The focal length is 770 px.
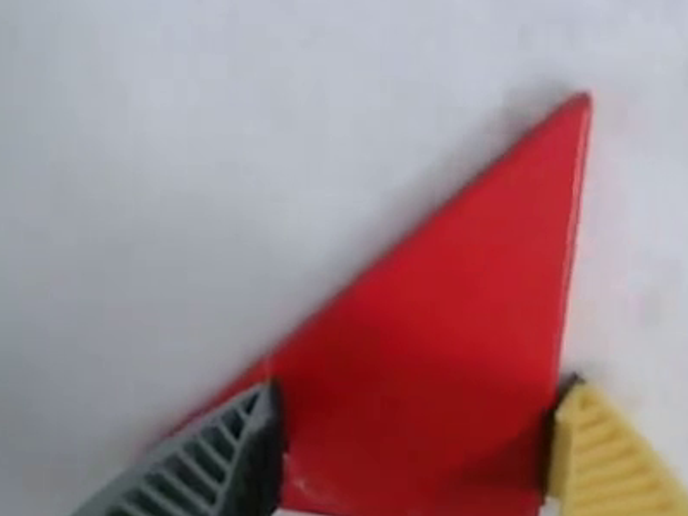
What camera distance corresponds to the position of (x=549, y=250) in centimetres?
11.2

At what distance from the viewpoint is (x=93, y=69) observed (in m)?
0.121

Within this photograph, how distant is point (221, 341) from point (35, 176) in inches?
1.61

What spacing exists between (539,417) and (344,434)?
0.030 m

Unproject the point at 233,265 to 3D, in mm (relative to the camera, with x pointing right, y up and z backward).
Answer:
(-18, -1, -126)

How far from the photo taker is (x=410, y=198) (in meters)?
0.118

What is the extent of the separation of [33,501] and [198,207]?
0.227 ft

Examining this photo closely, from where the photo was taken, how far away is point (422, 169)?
11.7 cm

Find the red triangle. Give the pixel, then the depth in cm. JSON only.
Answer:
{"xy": [437, 360], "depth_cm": 11.8}

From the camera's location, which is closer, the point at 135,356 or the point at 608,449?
the point at 608,449

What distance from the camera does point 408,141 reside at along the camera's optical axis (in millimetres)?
116

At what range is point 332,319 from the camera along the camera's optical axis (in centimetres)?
12.2

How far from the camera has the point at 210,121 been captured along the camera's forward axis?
12.0 cm

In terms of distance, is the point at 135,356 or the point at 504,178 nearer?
the point at 504,178

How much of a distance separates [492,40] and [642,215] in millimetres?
33

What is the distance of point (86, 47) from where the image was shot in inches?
4.73

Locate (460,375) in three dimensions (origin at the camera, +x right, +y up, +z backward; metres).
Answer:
(0.018, -0.018, -0.118)
